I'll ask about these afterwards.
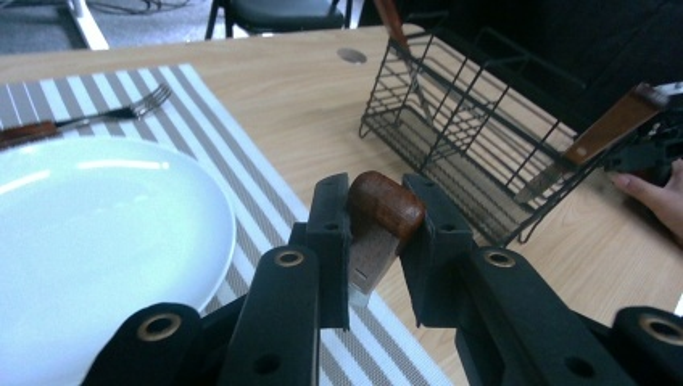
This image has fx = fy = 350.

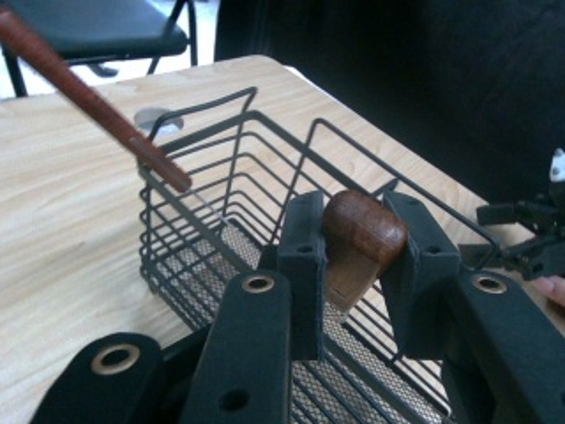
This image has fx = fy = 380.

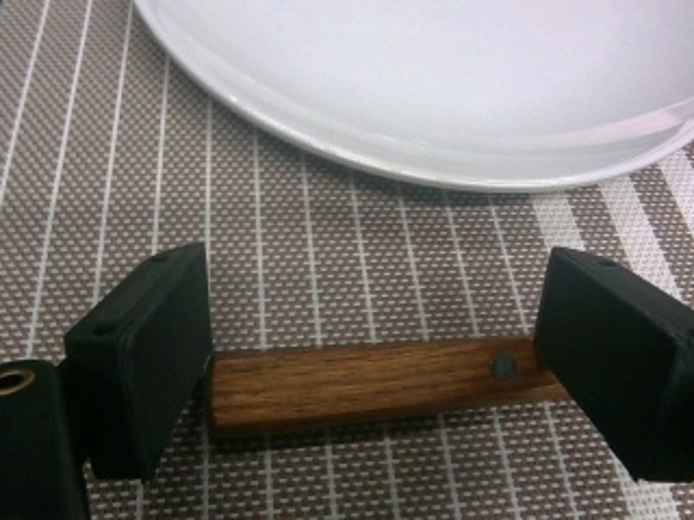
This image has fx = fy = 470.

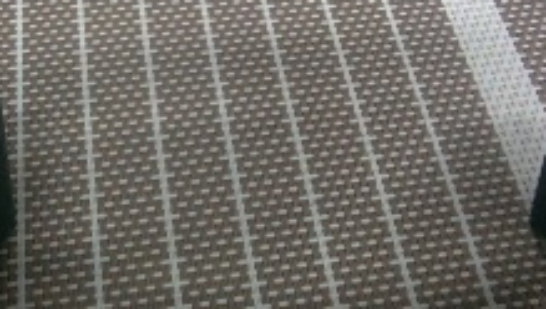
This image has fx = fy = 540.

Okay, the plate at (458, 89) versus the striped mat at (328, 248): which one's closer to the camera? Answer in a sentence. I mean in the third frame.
Between the plate at (458, 89) and the striped mat at (328, 248), the one closer to the camera is the striped mat.

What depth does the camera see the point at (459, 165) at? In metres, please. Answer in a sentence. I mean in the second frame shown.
The point at (459, 165) appears at a camera distance of 1.229 m.

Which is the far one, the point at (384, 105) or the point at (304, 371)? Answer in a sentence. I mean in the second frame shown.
As for the point at (384, 105) and the point at (304, 371), the farther away is the point at (384, 105).

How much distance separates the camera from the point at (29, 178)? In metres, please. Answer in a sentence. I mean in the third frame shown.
The camera is separated from the point at (29, 178) by 0.118 m.

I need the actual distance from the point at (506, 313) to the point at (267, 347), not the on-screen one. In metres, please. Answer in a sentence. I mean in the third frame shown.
The Euclidean distance from the point at (506, 313) to the point at (267, 347) measures 0.060 m.

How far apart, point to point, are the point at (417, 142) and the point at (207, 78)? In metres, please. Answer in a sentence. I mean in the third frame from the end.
The 3D distance between the point at (417, 142) and the point at (207, 78) comes to 1.000 m.

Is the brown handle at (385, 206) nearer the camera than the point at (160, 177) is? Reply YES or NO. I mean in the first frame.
YES.

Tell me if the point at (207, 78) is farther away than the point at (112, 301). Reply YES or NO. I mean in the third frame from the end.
YES.

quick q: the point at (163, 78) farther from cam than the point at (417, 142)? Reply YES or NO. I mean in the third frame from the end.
NO.

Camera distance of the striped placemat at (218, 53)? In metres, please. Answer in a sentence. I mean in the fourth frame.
Relative to the camera, the striped placemat at (218, 53) sits at a depth of 0.108 m.

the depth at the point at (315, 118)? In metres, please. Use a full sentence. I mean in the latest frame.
The distance from the camera to the point at (315, 118) comes out to 0.105 m.

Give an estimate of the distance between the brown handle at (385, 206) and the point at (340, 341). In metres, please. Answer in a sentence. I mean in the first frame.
The estimated distance from the point at (340, 341) to the brown handle at (385, 206) is 0.193 m.

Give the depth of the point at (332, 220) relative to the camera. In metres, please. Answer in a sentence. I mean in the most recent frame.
The point at (332, 220) has a depth from the camera of 0.099 m.

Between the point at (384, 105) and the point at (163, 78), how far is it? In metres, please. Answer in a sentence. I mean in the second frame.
The distance of the point at (163, 78) from the point at (384, 105) is about 1.055 m.

